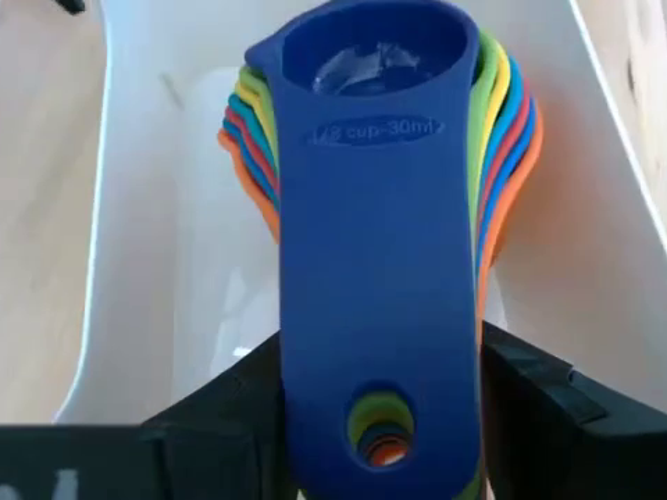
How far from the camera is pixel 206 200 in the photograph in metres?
0.190

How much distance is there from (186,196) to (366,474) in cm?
15.0

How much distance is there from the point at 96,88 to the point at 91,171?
46 millimetres

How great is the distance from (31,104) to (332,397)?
0.216 meters

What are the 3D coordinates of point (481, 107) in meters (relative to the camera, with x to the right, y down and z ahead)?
(0.028, -0.027, 0.083)

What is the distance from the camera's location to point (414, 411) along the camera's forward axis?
6.9cm

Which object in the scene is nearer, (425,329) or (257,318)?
(425,329)

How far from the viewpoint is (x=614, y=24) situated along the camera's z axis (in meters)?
0.236

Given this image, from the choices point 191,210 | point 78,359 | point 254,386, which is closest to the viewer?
point 254,386

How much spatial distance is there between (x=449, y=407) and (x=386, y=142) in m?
0.046

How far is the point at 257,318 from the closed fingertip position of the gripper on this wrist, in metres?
0.075

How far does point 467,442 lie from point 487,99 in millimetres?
62

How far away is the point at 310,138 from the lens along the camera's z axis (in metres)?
0.082

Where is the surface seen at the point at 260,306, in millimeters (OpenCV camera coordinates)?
(-28, 21, 172)

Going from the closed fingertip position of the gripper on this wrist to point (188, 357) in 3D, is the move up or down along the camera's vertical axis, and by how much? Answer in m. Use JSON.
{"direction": "down", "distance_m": 0.020}

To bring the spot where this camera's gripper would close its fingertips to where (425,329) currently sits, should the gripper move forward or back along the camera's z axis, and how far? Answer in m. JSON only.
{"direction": "back", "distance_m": 0.037}

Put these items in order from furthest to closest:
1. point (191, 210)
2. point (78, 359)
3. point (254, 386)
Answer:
1. point (191, 210)
2. point (78, 359)
3. point (254, 386)

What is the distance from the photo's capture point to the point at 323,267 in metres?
0.075

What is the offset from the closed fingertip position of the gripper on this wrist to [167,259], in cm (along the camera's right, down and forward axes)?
(-8.0, -1.6, 7.0)

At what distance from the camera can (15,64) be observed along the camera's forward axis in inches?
8.60

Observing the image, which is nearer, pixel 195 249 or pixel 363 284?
pixel 363 284

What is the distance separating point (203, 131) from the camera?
0.660 ft

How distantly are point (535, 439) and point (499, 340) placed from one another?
21 millimetres

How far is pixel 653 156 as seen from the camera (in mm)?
204

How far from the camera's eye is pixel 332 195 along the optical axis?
0.078 m

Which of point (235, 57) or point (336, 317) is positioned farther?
point (235, 57)

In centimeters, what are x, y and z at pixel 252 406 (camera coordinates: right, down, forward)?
(-1.1, 2.2, 6.2)
